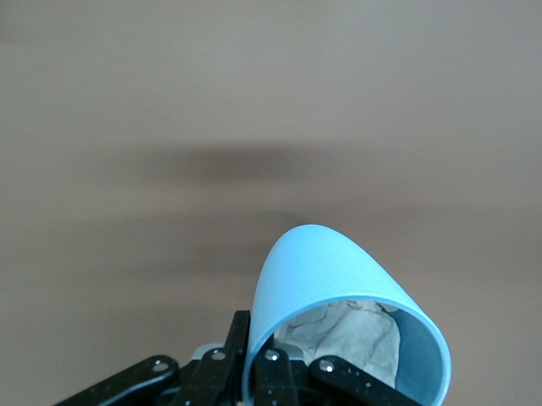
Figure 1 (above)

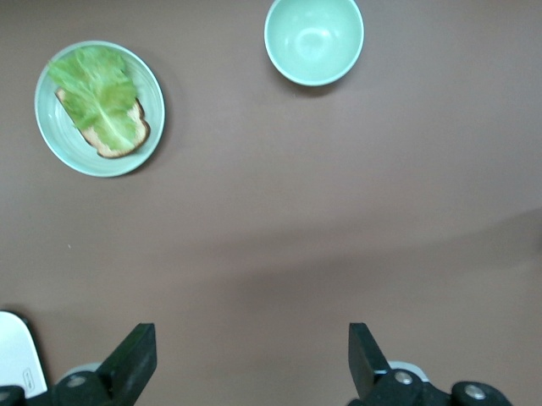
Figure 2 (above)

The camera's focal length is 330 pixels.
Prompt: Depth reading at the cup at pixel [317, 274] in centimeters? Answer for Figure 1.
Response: 15

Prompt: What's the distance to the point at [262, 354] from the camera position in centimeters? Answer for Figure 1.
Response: 12

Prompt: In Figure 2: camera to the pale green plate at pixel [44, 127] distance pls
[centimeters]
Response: 51

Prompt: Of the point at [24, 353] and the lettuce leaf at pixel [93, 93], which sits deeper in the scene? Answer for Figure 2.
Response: point at [24, 353]

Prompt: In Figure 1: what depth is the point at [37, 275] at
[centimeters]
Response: 29

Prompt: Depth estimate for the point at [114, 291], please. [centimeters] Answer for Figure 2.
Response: 56

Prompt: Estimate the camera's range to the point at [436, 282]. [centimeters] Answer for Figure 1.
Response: 32

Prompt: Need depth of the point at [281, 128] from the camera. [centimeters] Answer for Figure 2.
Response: 51

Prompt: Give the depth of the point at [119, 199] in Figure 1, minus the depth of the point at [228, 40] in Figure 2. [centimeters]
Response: -22

